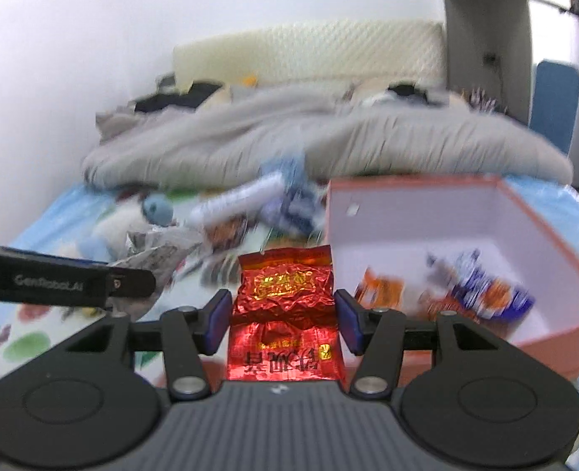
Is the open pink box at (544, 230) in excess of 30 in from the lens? No.
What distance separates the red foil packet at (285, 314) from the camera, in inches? 5 in.
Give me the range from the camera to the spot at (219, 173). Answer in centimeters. 76 cm.
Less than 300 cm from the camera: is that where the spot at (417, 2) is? Yes.
